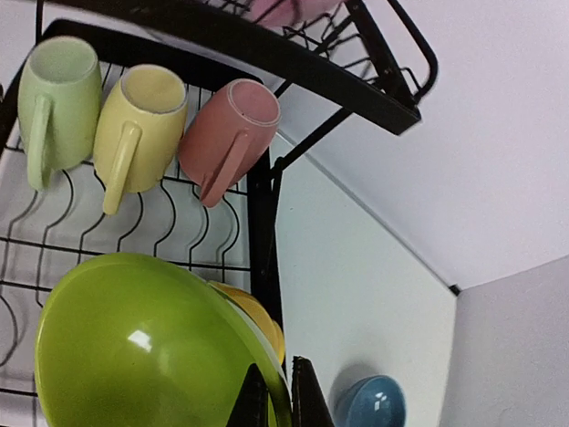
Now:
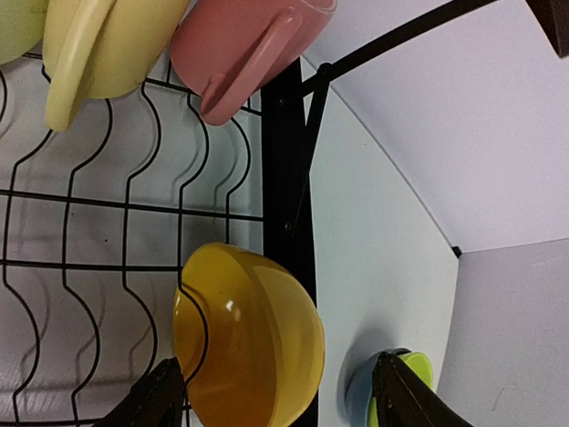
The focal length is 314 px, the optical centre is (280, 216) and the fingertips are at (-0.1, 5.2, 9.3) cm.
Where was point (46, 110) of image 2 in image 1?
[104, 203]
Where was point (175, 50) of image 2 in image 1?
[181, 156]
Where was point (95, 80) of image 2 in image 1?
[131, 183]
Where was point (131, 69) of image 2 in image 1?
[153, 175]
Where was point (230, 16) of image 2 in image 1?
[210, 135]
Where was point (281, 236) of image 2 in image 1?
[259, 280]
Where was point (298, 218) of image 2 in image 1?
[269, 266]
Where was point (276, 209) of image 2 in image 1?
[257, 261]
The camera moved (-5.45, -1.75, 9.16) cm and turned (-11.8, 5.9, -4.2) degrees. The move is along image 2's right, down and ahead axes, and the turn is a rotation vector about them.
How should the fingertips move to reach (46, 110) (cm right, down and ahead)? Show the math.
Same point in image 1: (104, 203)
Lens distortion: too large to triangulate
Depth ≈ 11.3 cm
Right of the camera ≈ -10.9 cm
Down from the camera ≈ -5.0 cm
Offset = (right, down, depth) − fingertips = (-10.9, -5.0, 11.3) − (-0.1, 5.2, 9.3) = (-10.8, -10.2, 2.0) cm
Between the fingers? no
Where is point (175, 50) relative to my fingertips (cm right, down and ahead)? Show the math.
Same point in image 1: (181, 156)
Lens distortion: too large to triangulate
Depth ≈ 19.1 cm
Right of the camera ≈ -7.3 cm
Down from the camera ≈ -11.7 cm
Offset = (right, down, depth) − fingertips = (-7.3, -11.7, 19.1) − (-0.1, 5.2, 9.3) = (-7.2, -16.9, 9.8) cm
Between the fingers? no
